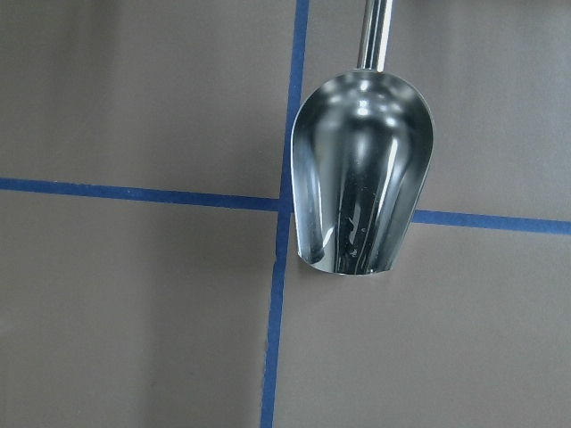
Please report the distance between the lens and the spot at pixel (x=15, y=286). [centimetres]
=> 33.9
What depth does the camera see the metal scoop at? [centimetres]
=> 29.1
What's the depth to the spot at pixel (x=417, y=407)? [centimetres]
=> 31.8
